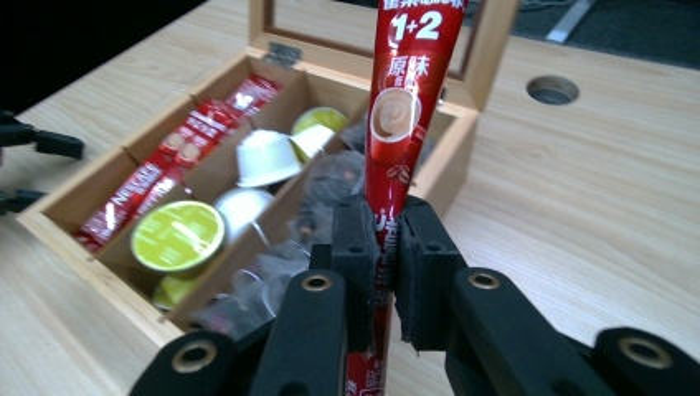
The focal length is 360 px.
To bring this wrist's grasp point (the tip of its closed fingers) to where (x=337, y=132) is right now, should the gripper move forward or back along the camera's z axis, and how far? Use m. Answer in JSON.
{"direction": "forward", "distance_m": 0.136}

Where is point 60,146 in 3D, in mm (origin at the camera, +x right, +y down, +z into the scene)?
(-296, -53, 364)

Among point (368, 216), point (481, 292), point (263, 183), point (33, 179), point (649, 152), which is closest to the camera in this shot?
point (481, 292)

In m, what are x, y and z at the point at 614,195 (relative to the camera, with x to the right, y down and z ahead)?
(0.208, -0.002, 0.280)

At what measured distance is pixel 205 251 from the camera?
0.21m

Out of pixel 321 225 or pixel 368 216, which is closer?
pixel 368 216

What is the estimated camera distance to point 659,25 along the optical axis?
1.48 metres

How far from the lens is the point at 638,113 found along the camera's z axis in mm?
331

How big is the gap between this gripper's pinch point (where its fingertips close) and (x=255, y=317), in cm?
11.8

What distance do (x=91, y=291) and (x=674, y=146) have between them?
495 mm

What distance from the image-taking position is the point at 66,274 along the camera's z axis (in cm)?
29.6

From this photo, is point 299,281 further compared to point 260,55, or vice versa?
point 260,55

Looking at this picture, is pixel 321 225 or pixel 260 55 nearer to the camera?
pixel 321 225

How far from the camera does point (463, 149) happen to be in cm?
25.2

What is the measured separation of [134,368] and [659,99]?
496 mm

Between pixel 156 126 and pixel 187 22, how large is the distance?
1.189ft

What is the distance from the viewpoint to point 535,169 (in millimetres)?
305

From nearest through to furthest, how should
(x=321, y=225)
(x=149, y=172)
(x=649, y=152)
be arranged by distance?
(x=321, y=225), (x=149, y=172), (x=649, y=152)

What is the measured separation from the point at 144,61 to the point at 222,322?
17.93 inches

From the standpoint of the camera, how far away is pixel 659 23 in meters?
1.49

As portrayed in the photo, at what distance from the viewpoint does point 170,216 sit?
22.6 cm

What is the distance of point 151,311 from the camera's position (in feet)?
0.60

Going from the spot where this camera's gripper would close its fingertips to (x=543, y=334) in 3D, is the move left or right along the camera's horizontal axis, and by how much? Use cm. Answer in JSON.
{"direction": "right", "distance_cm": 2.1}

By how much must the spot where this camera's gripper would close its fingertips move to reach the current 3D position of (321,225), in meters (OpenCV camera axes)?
(-0.026, 0.010, 0.101)

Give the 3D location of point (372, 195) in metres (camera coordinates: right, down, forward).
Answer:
(0.006, -0.001, 0.091)

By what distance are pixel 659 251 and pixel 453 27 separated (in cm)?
26.8

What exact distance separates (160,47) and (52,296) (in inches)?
15.03
